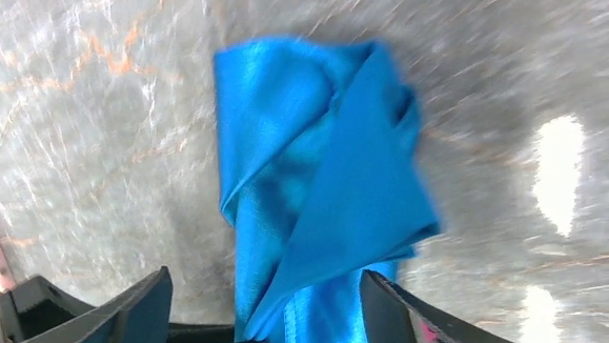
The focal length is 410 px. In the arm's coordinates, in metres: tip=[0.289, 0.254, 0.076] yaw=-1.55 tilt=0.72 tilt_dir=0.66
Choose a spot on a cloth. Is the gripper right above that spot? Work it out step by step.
Cloth: pixel (320, 182)
Going straight down, the gripper lands at: (300, 250)
Error right in the picture ≈ 0.006 m
Error up in the picture ≈ 0.029 m
Picture right, in the arm's axes = (cos(yaw), sin(yaw)) = (cos(-1.55), sin(-1.55)) = (0.021, -1.000)
Picture up, in the arm's axes = (-sin(yaw), cos(yaw)) = (1.000, 0.021)
Move = error right × picture right + error up × picture up = 0.006 × (0.021, -1.000) + 0.029 × (1.000, 0.021) = (0.029, -0.005) m
Goal = tip + move = (0.289, 0.254) + (0.029, -0.005) = (0.318, 0.249) m
Distance to move = √(0.029² + (-0.005)²) = 0.029 m
Lined up (within 0.02 m)? 0.029 ≥ 0.02, so no
